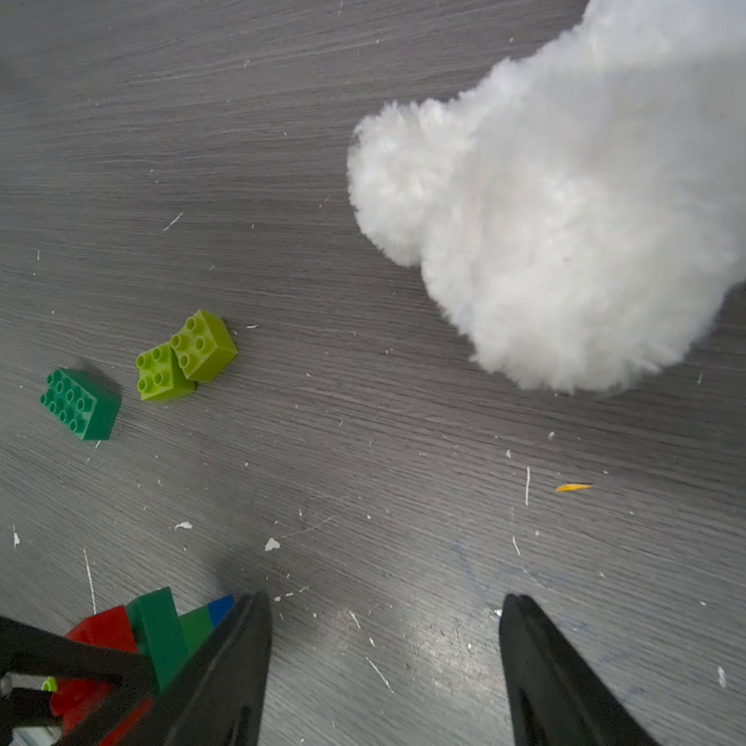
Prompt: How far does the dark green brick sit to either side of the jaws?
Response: Roughly 24.1 cm to the left for the dark green brick.

